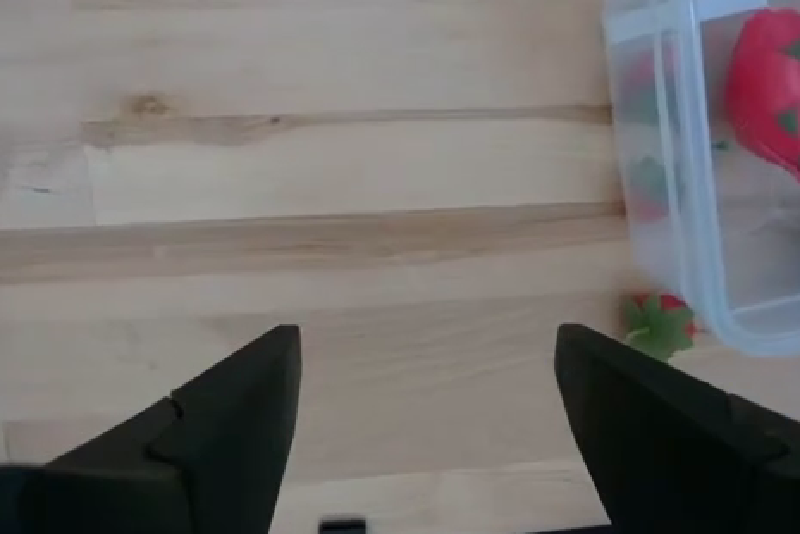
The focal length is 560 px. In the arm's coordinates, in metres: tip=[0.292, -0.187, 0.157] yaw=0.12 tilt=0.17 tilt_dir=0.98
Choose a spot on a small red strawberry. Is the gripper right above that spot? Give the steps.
Small red strawberry: at (659, 319)
Spot straight below the gripper: (368, 222)
Offset right in the image ≈ 0.139 m
Offset up in the image ≈ -0.046 m
Image right, in the arm's axes = (cos(yaw), sin(yaw)) = (cos(0.12), sin(0.12)) = (0.993, 0.120)
Image up, in the arm's axes = (-sin(yaw), cos(yaw)) = (-0.120, 0.993)
Move = offset right × image right + offset up × image up = 0.139 × (0.993, 0.120) + (-0.046) × (-0.120, 0.993) = (0.144, -0.029) m
Target = tip + move = (0.292, -0.187) + (0.144, -0.029) = (0.436, -0.216) m
Distance to move = √(0.144² + (-0.029)²) = 0.147 m
Lined up (within 0.02 m)? 0.147 ≥ 0.02, so no
